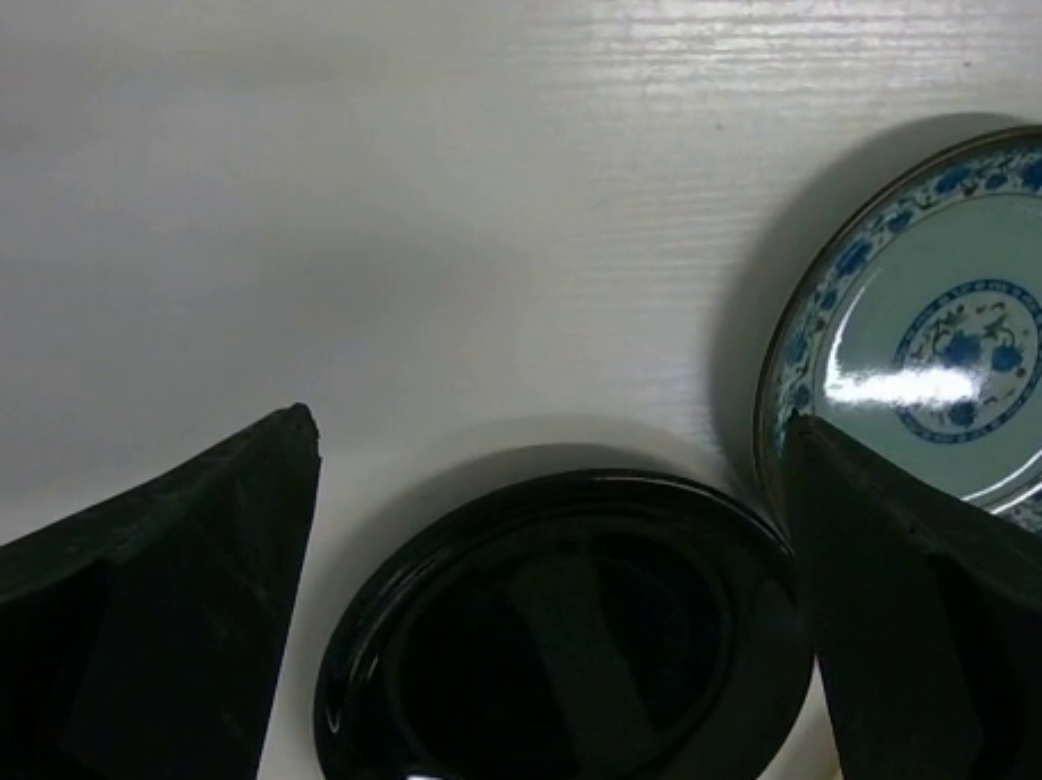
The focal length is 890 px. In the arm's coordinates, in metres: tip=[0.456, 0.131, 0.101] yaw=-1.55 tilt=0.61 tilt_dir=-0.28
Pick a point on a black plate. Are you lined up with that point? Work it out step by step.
Black plate: at (569, 674)
Going straight down, the gripper lands at: (500, 302)
Gap right in the image ≈ 0.016 m
Gap up in the image ≈ -0.116 m
Image right, in the arm's axes = (cos(yaw), sin(yaw)) = (cos(-1.55), sin(-1.55)) = (0.021, -1.000)
Image up, in the arm's axes = (-sin(yaw), cos(yaw)) = (1.000, 0.021)
Move = gap right × image right + gap up × image up = 0.016 × (0.021, -1.000) + (-0.116) × (1.000, 0.021) = (-0.116, -0.018) m
Goal = tip + move = (0.456, 0.131) + (-0.116, -0.018) = (0.340, 0.113) m
Distance to move = √((-0.116)² + (-0.018)²) = 0.117 m
Lined up (within 0.02 m)? 0.117 ≥ 0.02, so no
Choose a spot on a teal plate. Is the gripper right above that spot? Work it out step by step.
Teal plate: at (1004, 324)
Going straight down, the gripper lands at: (500, 302)
Gap right in the image ≈ 0.151 m
Gap up in the image ≈ -0.017 m
Image right, in the arm's axes = (cos(yaw), sin(yaw)) = (cos(-1.55), sin(-1.55)) = (0.021, -1.000)
Image up, in the arm's axes = (-sin(yaw), cos(yaw)) = (1.000, 0.021)
Move = gap right × image right + gap up × image up = 0.151 × (0.021, -1.000) + (-0.017) × (1.000, 0.021) = (-0.014, -0.151) m
Goal = tip + move = (0.456, 0.131) + (-0.014, -0.151) = (0.442, -0.020) m
Distance to move = √((-0.014)² + (-0.151)²) = 0.152 m
Lined up (within 0.02 m)? 0.152 ≥ 0.02, so no
